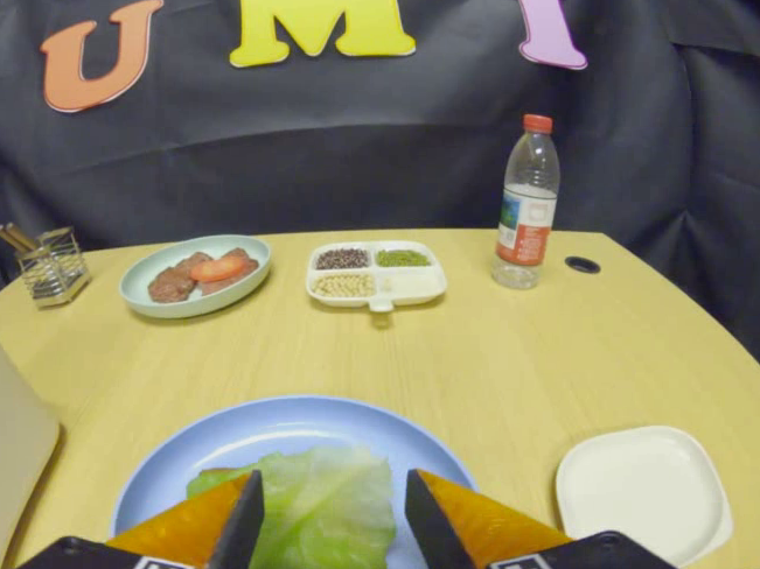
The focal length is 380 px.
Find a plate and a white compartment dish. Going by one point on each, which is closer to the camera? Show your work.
Plate: at (278, 425), depth ≈ 24.2 cm
White compartment dish: at (403, 285), depth ≈ 42.7 cm
Compare the depths: 24.2 < 42.7
Answer: plate
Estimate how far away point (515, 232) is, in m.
0.40
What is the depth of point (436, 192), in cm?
70.1
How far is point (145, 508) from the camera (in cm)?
16.8
